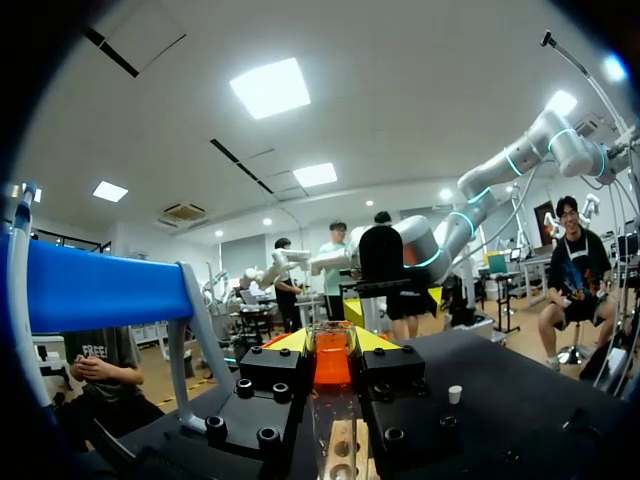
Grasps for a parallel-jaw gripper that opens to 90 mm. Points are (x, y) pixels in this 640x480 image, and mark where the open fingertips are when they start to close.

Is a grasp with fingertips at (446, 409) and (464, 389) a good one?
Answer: Yes

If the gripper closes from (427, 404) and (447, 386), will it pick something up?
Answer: No

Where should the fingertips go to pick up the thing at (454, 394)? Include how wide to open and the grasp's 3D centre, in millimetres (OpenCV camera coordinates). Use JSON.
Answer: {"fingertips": [[441, 399], [466, 397]], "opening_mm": 43, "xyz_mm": [196, 235, 233]}

